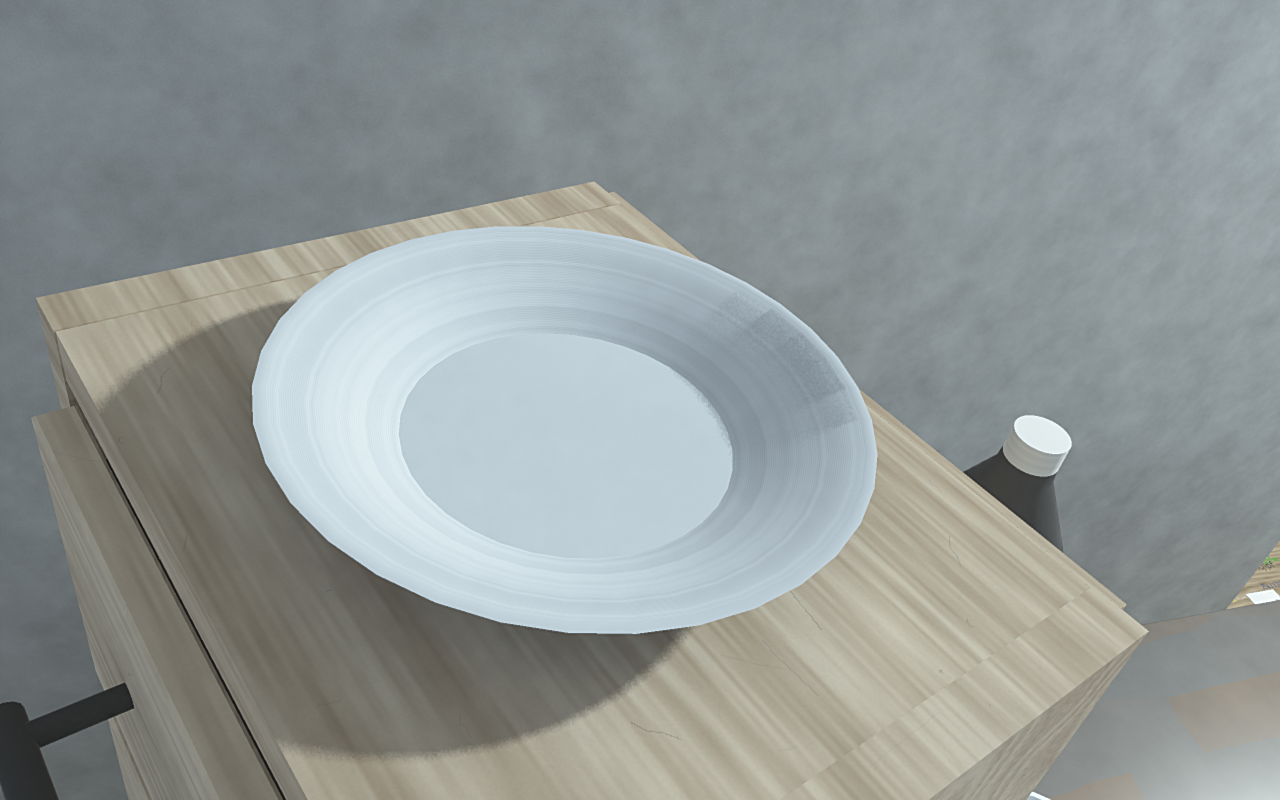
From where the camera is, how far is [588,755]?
224 mm

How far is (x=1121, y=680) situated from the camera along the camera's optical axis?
2.778 ft

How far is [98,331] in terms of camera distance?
0.302 m

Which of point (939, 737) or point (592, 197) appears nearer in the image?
point (939, 737)

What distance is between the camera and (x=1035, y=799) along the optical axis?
678mm

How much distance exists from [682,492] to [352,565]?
87mm

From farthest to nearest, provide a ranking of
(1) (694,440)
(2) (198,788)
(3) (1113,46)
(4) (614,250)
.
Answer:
(3) (1113,46)
(4) (614,250)
(1) (694,440)
(2) (198,788)

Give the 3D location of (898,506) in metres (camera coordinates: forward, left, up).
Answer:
(0.301, -0.073, -0.030)

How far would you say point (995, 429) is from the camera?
1.117 m

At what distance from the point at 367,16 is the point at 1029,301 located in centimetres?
65.3

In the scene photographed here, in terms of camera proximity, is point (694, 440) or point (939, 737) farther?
point (694, 440)

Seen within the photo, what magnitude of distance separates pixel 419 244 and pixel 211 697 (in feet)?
0.478

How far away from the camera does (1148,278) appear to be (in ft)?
3.392

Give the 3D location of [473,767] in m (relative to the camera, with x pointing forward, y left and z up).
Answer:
(0.218, 0.034, -0.075)

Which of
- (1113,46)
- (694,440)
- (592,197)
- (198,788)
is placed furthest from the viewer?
(1113,46)

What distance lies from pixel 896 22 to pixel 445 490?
621 millimetres

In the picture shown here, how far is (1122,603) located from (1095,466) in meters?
1.014

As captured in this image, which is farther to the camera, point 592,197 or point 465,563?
point 592,197

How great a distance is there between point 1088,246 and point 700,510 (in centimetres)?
82.0

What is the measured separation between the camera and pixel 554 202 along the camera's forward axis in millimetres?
401

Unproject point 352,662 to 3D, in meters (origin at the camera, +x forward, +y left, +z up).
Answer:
(0.232, 0.062, -0.057)

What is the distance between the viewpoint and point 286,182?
27.74 inches

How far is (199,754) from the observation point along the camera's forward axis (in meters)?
0.231
